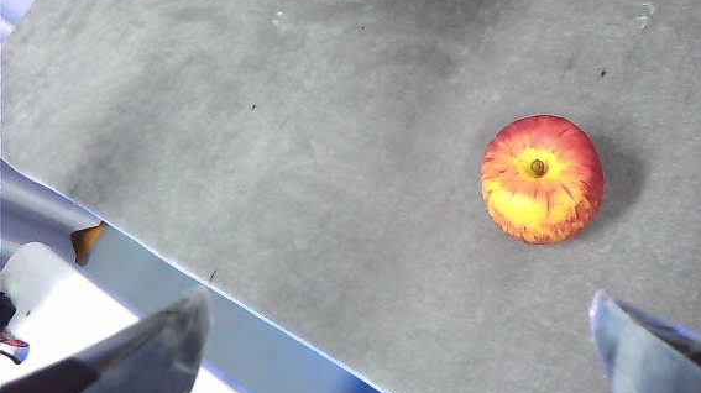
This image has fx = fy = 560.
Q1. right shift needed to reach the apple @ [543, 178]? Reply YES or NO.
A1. YES.

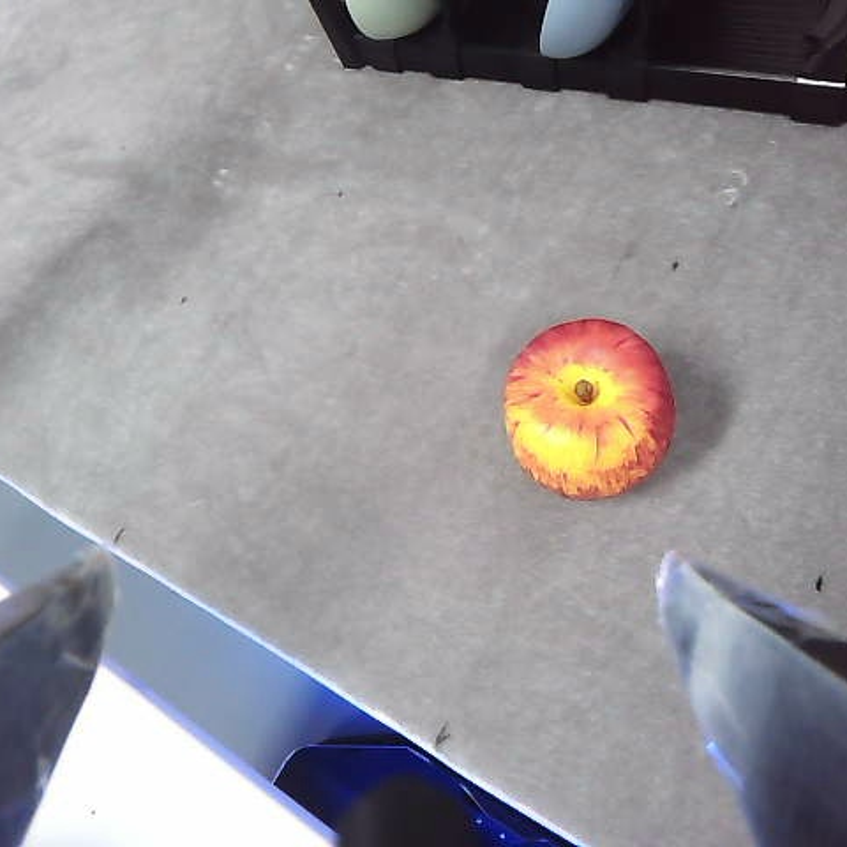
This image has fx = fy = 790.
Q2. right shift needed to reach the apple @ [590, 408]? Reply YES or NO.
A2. YES.

